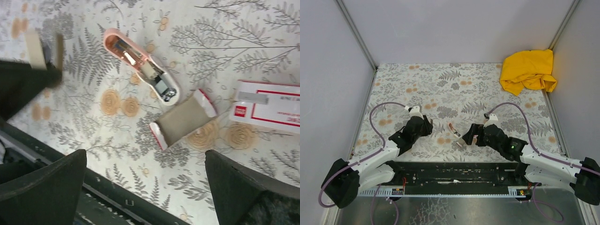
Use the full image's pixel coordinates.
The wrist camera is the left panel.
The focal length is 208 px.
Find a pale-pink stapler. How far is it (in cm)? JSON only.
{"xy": [140, 64], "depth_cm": 25.2}
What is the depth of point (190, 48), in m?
0.24
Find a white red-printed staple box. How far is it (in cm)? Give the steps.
Location: (274, 108)
Edges: (271, 127), (275, 84)
Apparent size = √((275 - 271)² + (127 - 84)²) = 43 px
Physical size ≈ 3.9 cm
Depth = focal length × physical size / apparent size = 208 × 3.9 / 43 = 18.9 cm
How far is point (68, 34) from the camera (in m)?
0.37
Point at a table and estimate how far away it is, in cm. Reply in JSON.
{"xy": [250, 43], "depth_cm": 20.4}
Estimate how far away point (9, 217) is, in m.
0.07
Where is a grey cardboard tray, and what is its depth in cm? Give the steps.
Location: (181, 125)
Edges: (155, 138), (209, 101)
Apparent size = √((209 - 155)² + (138 - 101)²) = 65 px
Physical size ≈ 7.7 cm
Depth = focal length × physical size / apparent size = 208 × 7.7 / 65 = 24.6 cm
